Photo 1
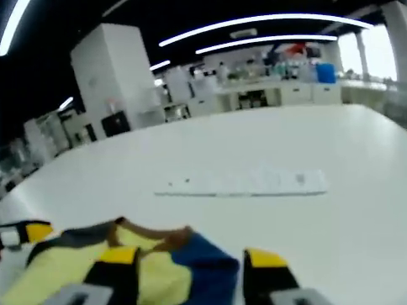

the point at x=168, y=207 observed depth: 0.272 meters
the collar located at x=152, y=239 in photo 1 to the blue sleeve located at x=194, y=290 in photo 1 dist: 0.101 meters
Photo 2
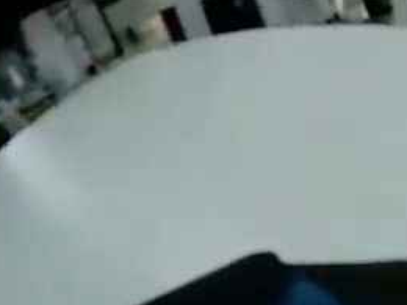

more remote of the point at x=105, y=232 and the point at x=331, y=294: The point at x=105, y=232
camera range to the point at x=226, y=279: 0.220 meters
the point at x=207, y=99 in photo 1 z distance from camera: 2.156 meters
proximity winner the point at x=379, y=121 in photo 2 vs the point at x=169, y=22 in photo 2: The point at x=379, y=121 in photo 2
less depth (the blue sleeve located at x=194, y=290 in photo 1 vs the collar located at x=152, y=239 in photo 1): The blue sleeve
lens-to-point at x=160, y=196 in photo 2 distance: 0.393 meters
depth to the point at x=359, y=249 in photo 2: 0.224 meters
